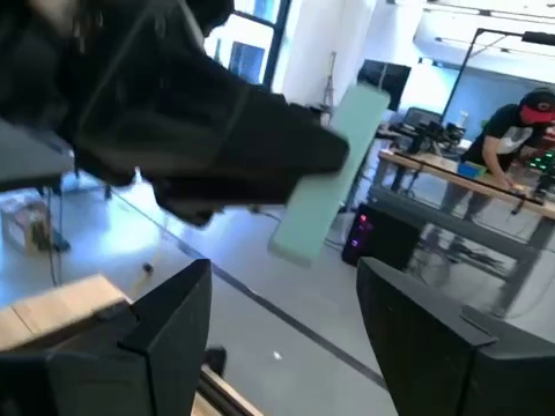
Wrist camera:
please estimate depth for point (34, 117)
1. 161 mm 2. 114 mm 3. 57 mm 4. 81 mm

2. 114 mm

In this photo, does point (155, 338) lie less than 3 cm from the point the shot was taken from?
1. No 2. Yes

1. No

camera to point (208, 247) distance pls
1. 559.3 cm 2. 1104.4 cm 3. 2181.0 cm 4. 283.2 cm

4. 283.2 cm

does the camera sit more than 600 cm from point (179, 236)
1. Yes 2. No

2. No

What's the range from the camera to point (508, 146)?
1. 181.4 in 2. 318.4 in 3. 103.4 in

3. 103.4 in

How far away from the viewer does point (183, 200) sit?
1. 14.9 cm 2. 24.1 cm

1. 14.9 cm

